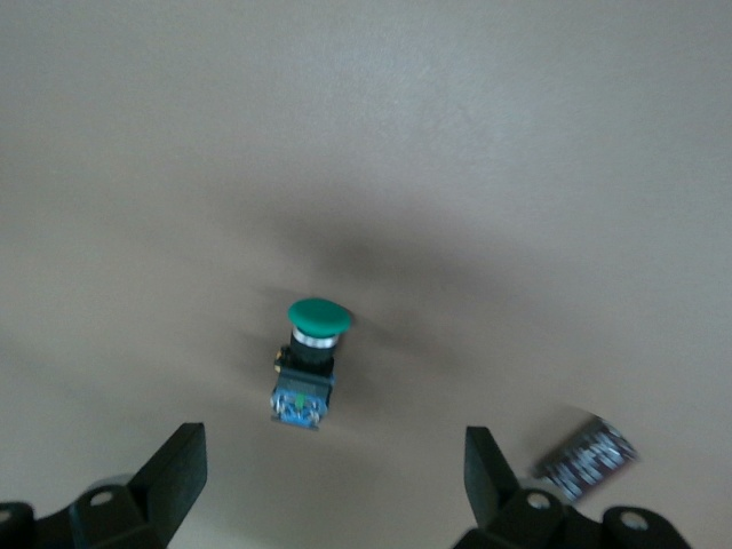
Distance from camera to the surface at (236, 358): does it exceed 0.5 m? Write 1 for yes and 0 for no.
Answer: 0
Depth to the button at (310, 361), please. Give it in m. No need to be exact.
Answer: 0.27 m
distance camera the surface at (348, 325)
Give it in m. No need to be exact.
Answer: 0.27 m
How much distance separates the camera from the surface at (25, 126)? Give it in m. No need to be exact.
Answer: 0.28 m
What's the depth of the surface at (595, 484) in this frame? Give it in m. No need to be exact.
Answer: 0.27 m
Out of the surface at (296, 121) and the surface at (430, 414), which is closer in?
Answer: the surface at (296, 121)
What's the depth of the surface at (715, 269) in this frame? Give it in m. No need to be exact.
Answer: 0.26 m
